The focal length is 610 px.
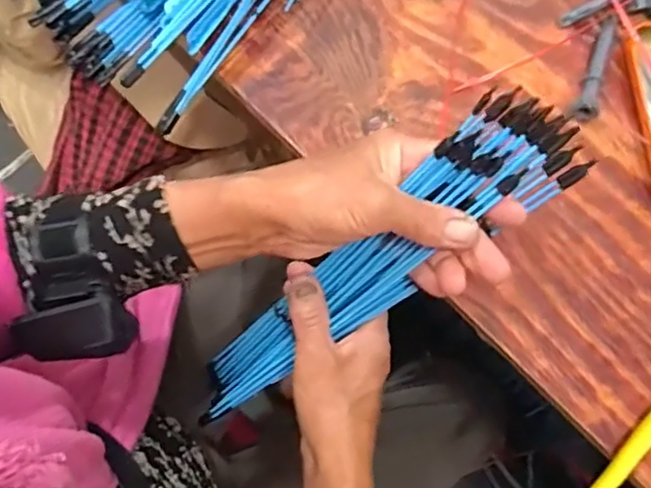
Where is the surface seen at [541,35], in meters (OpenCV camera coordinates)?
(0.172, -0.166, 0.502)

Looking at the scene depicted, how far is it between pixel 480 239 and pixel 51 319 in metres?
0.25

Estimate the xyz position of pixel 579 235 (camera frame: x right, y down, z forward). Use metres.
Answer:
(0.180, -0.006, 0.442)

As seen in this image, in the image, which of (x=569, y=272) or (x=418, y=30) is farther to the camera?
(x=418, y=30)

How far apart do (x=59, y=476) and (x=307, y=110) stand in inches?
14.51

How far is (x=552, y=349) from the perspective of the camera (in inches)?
16.44

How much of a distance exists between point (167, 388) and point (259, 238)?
386 mm

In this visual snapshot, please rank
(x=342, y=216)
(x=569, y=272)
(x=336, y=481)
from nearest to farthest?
1. (x=342, y=216)
2. (x=336, y=481)
3. (x=569, y=272)

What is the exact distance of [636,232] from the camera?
44.8cm

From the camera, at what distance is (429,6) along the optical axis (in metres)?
0.51

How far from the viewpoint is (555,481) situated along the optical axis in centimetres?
106.5

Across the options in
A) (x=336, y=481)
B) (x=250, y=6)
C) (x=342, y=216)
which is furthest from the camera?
(x=250, y=6)

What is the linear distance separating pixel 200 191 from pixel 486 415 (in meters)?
0.43

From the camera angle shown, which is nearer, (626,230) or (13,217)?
(13,217)

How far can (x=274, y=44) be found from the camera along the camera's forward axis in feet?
1.61

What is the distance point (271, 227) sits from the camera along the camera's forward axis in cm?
34.7

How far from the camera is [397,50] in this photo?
1.603 ft

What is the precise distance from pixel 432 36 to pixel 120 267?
30.4 cm

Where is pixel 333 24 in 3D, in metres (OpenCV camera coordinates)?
(0.006, -0.174, 0.496)

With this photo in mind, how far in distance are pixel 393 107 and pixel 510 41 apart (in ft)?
0.38

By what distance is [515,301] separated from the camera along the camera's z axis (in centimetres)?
42.5

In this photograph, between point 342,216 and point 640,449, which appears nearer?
point 342,216

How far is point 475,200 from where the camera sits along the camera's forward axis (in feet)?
1.13
